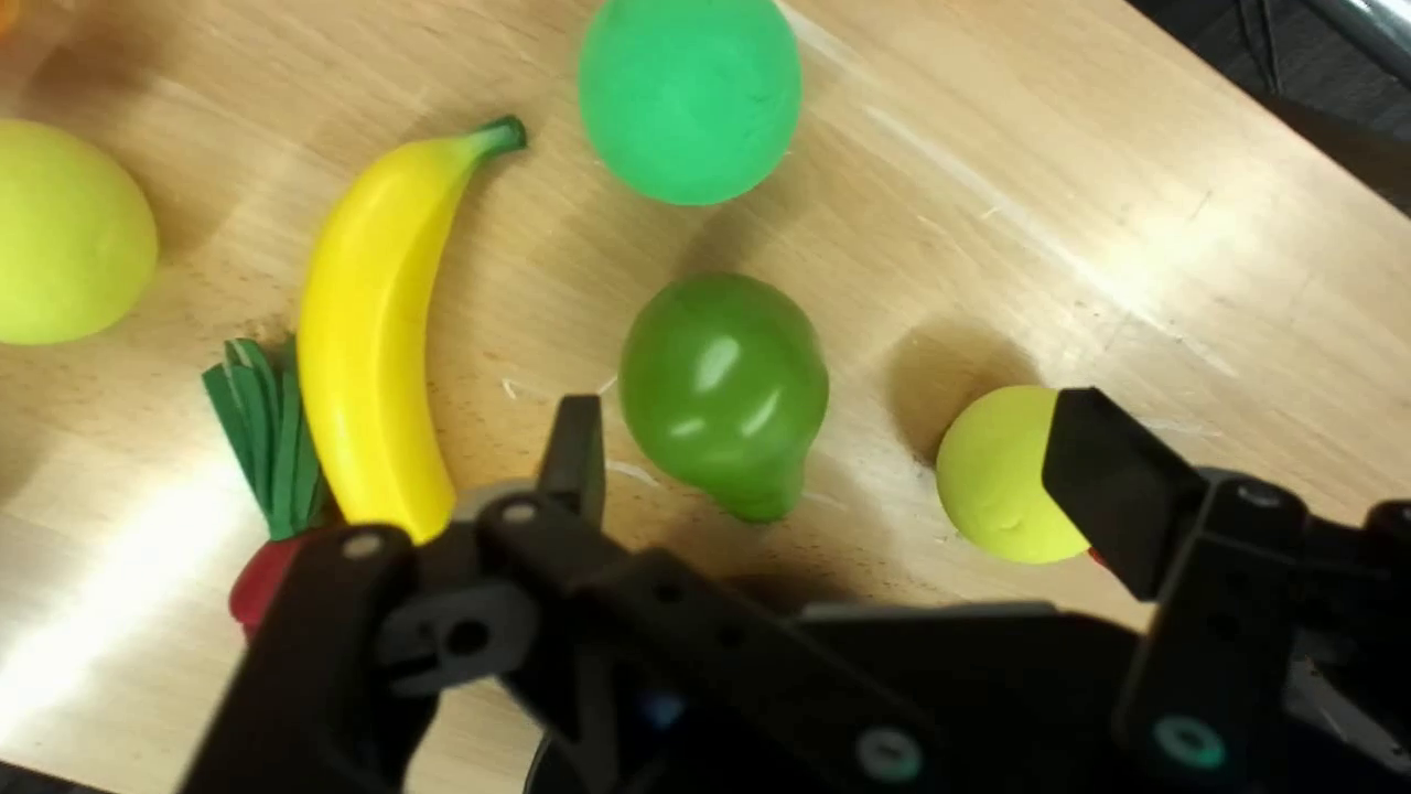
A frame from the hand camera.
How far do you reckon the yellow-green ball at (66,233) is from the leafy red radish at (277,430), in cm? 8.4cm.
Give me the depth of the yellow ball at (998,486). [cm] 25.5cm.
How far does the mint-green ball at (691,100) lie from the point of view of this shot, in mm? 209mm.
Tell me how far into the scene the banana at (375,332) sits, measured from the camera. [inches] 9.3in.
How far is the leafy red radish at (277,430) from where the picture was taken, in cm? 26.6cm.
